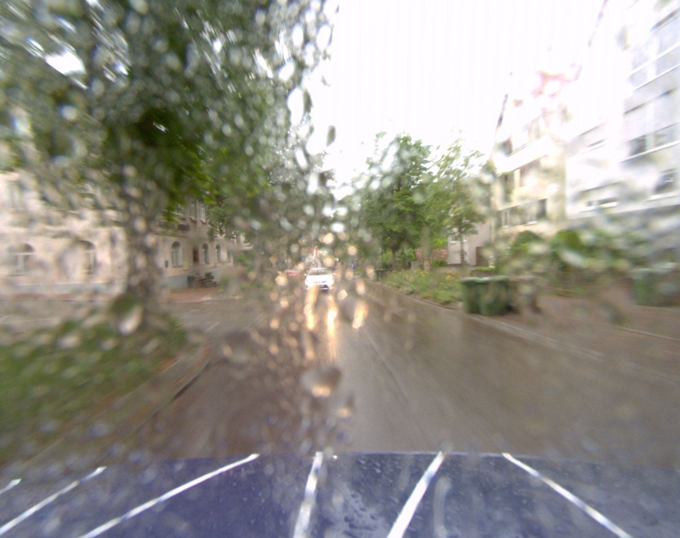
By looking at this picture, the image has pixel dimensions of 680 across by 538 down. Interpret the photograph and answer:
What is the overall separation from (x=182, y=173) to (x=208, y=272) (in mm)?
25375

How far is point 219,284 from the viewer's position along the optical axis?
90.9 ft

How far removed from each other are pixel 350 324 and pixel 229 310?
6335 mm

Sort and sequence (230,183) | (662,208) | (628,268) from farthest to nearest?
1. (662,208)
2. (628,268)
3. (230,183)

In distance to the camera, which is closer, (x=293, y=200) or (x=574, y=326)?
(x=574, y=326)

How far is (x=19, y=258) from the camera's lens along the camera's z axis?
1861cm

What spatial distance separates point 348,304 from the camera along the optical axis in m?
15.2

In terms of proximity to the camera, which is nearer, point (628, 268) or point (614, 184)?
point (628, 268)

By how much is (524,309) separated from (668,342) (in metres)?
3.31

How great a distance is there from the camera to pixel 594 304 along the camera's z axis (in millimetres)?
12112

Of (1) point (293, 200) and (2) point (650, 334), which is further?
(1) point (293, 200)

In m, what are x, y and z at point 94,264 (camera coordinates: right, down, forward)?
(-13.20, -0.22, 18.72)

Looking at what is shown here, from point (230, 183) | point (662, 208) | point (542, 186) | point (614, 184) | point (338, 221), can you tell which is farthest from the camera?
point (338, 221)

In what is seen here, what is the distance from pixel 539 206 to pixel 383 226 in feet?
32.9

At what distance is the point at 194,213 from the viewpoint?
2665 centimetres

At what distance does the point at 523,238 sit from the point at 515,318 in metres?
10.8

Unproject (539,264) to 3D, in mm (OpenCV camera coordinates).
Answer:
(9637, -213, 18361)

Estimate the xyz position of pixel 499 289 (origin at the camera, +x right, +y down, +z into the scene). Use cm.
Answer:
(442, 58, 1049)

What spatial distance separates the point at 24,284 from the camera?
18.4 metres

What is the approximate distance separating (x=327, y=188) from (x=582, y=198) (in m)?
15.1

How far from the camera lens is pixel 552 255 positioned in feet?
49.8

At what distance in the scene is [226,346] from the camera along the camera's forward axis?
7.70 metres

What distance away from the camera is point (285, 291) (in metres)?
21.2
